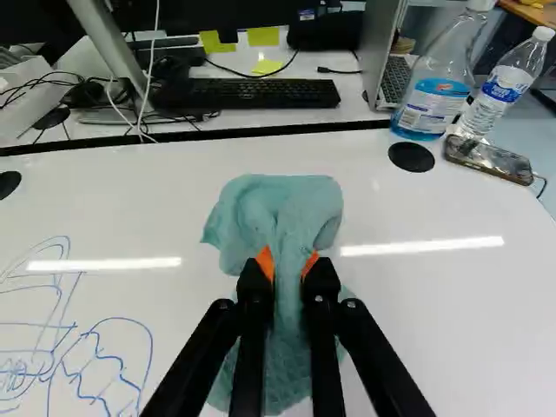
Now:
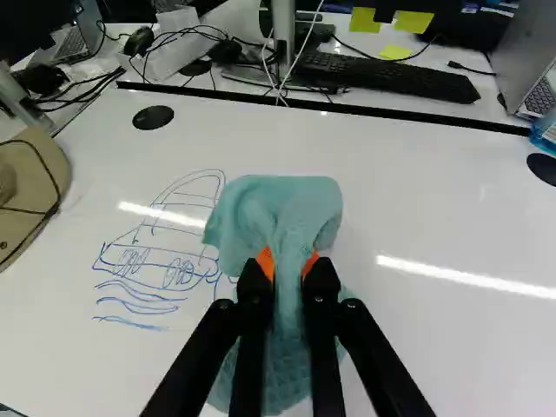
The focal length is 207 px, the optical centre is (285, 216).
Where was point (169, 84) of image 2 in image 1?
[18, 144]
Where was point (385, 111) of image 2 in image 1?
[254, 129]
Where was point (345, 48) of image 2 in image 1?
[218, 69]
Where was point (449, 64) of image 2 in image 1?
[318, 70]
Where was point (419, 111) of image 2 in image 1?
[286, 123]
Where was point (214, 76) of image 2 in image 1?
[68, 126]
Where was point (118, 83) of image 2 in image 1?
out of view
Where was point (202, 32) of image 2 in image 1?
[52, 80]
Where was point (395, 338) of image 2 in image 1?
hidden
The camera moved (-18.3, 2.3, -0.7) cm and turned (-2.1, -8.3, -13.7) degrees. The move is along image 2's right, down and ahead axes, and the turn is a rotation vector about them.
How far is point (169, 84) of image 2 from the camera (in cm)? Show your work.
In image 1: (18, 144)
Lens distortion: too large to triangulate
Depth by eye ≈ 52.6 cm
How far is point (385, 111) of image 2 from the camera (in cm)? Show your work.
In image 1: (254, 129)
Lens distortion: small
With the camera's turn undone = (254, 129) rotated by (2.1, 8.3, 13.7) degrees = (306, 119)
Disparity in x = 306 − 385 = -79 px
Pixels from centre = 306 − 285 = 21 px
Depth = (focal length × move right − pixels from centre × move ahead) / disparity = (207 × (-18.3) − 21 × (-0.7)) / (-79) = (-3788.1 − (-14.7)) / (-79) = -3773.4 / (-79) = 47.8 cm
